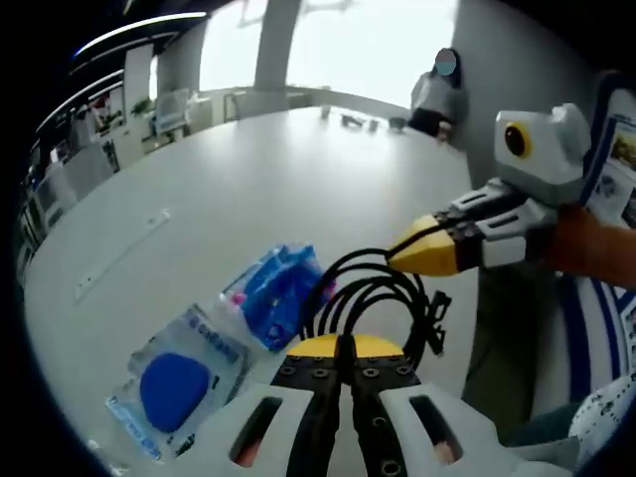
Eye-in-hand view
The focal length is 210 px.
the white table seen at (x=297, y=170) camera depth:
20 in
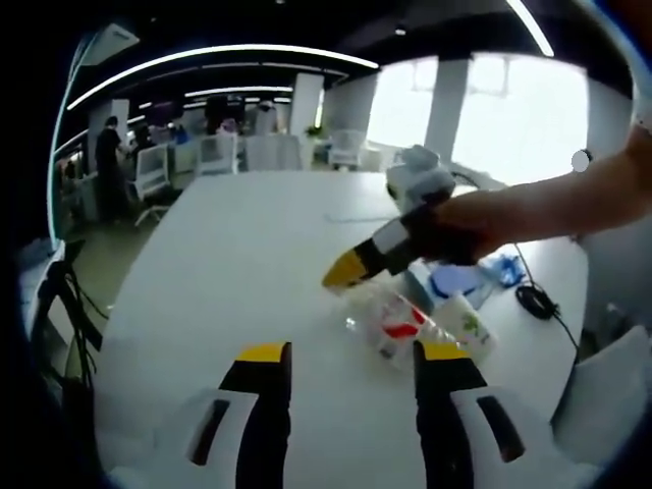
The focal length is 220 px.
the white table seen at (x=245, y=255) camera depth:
14 in
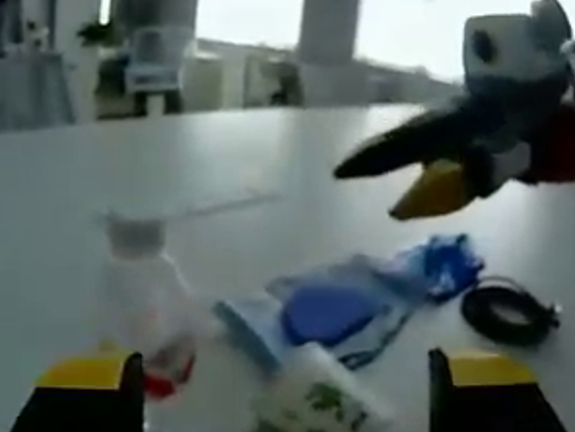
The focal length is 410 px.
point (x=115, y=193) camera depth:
25 in
